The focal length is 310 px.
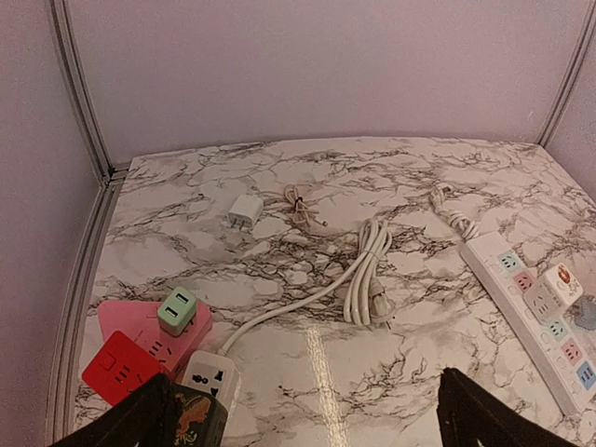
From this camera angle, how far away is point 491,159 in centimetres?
65.5

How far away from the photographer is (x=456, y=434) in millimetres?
76

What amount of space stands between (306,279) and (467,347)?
0.747 ft

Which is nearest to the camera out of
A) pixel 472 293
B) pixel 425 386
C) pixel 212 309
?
pixel 425 386

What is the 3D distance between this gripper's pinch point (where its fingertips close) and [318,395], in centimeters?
24.4

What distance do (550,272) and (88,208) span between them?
76.5 cm

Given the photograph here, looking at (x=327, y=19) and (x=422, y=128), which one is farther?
(x=422, y=128)

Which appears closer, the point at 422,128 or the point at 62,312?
the point at 62,312

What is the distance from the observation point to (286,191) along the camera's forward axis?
1.707ft

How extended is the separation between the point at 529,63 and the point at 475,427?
87.2 cm

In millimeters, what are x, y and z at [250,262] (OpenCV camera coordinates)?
(-72, 44, 420)

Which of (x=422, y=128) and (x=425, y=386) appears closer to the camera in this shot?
(x=425, y=386)

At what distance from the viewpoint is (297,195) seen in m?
0.507

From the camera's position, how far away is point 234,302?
377 mm

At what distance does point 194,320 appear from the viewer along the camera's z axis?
12.63 inches

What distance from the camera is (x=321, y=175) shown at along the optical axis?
557mm

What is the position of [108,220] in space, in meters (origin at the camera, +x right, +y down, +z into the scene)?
(-0.337, -0.016, 0.471)

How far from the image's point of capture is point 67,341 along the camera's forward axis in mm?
329

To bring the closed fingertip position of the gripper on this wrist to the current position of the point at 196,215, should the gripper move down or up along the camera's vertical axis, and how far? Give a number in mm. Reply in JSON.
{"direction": "up", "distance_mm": 75}

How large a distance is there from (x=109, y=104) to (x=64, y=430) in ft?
1.775

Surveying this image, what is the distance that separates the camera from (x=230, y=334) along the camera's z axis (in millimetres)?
346

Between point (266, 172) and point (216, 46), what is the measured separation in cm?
24.8

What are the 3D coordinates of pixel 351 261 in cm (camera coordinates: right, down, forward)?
(6.6, 4.3, 43.1)

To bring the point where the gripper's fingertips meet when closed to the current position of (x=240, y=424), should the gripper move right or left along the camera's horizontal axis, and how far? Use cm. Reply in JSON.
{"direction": "left", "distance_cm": 6.6}

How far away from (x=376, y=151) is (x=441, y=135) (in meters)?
0.221

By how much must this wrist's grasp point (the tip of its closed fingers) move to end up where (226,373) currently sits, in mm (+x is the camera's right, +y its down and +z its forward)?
(-78, 91, 193)

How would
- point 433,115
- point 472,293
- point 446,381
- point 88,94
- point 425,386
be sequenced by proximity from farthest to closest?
point 433,115 > point 88,94 > point 472,293 > point 425,386 > point 446,381
